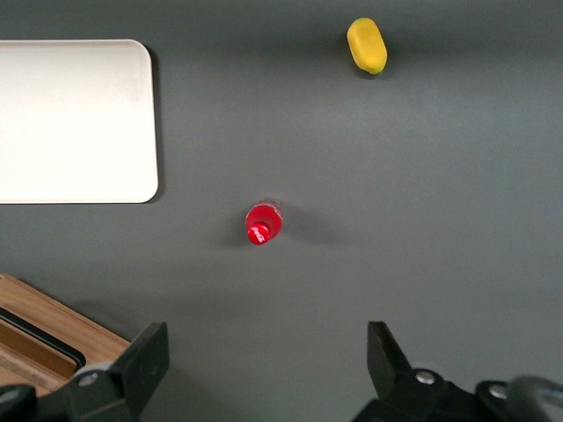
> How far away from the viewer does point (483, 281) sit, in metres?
About 0.622 m.
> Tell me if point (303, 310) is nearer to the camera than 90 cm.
Yes.
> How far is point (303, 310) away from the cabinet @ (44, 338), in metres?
About 0.419 m.
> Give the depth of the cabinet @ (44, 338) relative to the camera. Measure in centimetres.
About 51.4 cm.
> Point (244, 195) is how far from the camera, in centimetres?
About 59.7 cm.
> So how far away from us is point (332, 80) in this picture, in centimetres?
About 57.2 cm.
